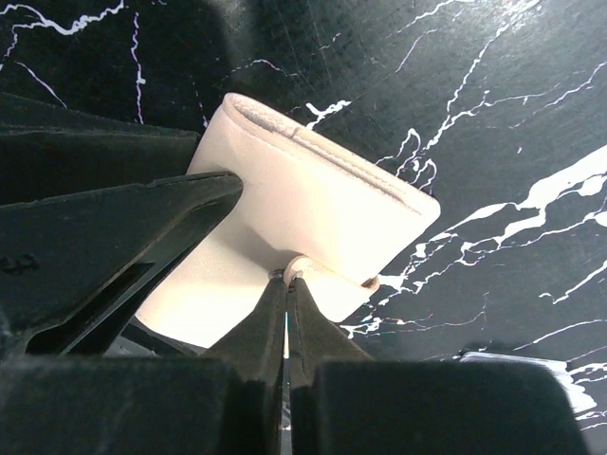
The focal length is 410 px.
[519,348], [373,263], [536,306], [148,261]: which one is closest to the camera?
[148,261]

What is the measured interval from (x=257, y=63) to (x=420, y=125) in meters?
0.051

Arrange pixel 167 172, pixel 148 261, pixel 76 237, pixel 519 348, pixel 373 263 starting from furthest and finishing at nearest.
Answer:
pixel 519 348, pixel 373 263, pixel 167 172, pixel 148 261, pixel 76 237

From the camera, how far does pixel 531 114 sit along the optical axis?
121mm

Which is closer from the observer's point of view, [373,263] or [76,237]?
[76,237]

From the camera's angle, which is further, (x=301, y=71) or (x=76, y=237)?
(x=301, y=71)

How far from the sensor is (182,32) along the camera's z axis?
4.26 inches

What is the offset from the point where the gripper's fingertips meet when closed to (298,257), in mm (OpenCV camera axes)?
(4, -10, 0)

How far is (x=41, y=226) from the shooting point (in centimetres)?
6.9

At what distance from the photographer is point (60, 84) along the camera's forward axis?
0.119 meters

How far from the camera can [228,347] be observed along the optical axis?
8.3 centimetres

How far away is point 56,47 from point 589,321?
0.232 meters

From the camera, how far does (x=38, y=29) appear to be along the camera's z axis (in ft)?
0.357

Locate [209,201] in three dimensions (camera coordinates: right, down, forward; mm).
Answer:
(-25, -7, 110)

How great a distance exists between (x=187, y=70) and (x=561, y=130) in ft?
0.364

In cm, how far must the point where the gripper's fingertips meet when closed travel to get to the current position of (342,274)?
2.3

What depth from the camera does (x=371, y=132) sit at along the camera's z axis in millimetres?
127

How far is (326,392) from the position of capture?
3.5 cm

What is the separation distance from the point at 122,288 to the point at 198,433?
74 mm

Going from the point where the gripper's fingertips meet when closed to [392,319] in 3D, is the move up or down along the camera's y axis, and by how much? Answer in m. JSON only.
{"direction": "down", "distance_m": 0.023}

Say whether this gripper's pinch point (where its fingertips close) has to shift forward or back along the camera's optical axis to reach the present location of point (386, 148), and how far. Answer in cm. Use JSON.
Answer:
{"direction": "back", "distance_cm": 1.8}

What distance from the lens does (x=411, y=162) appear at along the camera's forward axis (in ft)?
0.439

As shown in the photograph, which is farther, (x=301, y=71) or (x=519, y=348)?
(x=519, y=348)

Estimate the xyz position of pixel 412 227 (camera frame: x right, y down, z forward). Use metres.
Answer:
(0.037, 0.000, 0.143)

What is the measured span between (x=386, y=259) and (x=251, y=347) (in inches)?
3.20

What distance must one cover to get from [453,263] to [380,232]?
42 millimetres

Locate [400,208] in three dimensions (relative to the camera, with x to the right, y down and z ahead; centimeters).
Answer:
(3.2, -0.6, 13.7)
